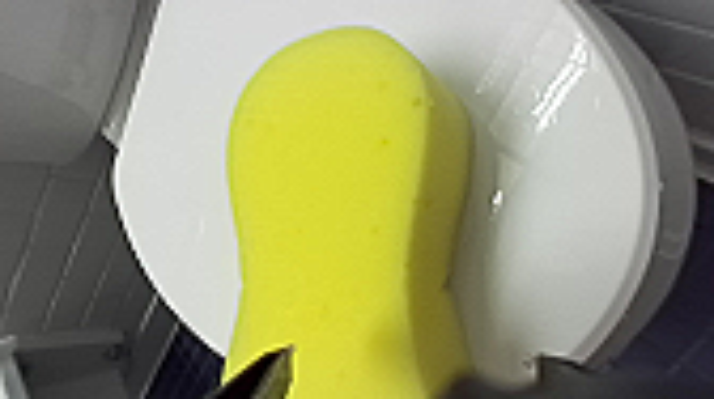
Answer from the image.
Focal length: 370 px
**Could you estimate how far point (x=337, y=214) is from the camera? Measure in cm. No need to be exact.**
16 cm

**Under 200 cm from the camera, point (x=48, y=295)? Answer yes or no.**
yes

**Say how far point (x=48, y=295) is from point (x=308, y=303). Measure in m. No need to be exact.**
0.89 m

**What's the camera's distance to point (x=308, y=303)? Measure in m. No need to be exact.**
0.17 m

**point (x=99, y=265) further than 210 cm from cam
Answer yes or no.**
no

